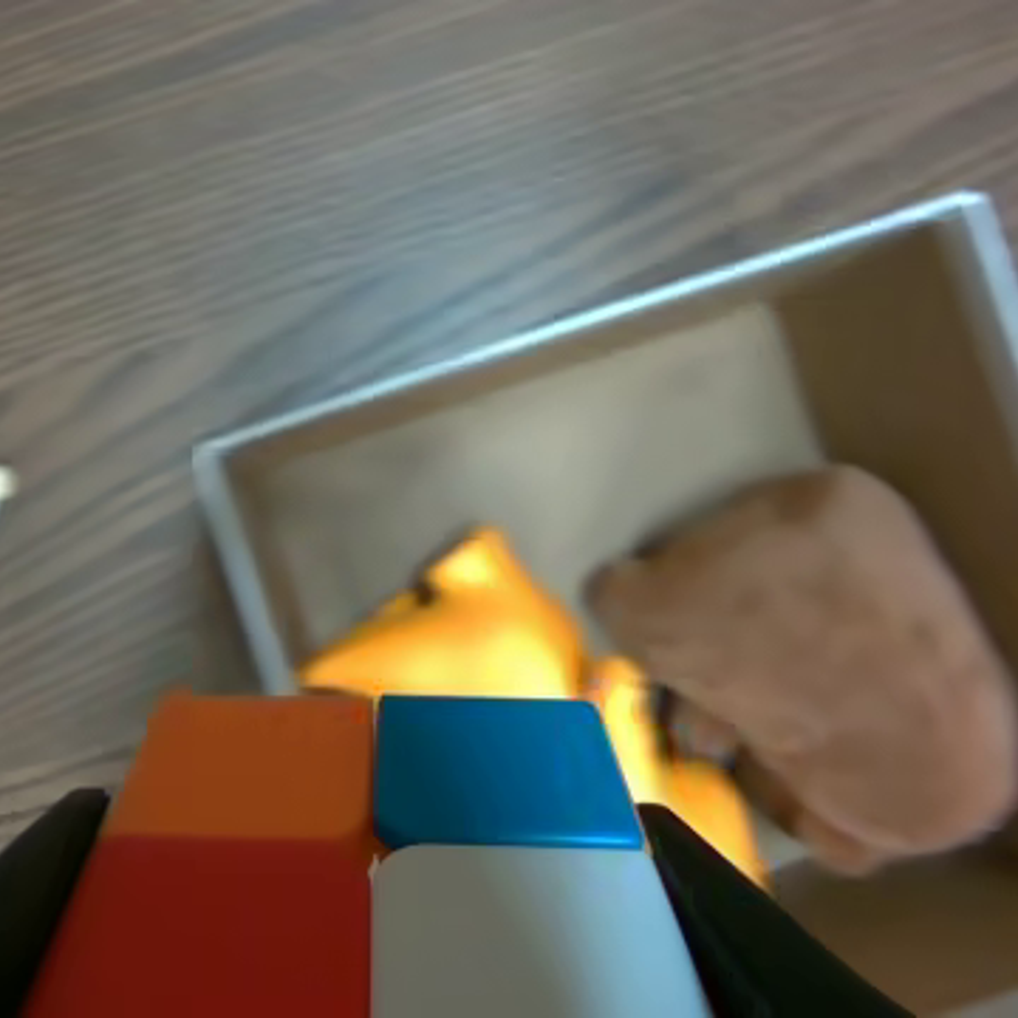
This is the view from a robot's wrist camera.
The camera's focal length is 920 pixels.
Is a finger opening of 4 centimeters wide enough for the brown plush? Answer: No.
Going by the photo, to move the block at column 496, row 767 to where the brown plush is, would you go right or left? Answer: right
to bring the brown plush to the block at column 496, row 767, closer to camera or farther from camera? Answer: closer
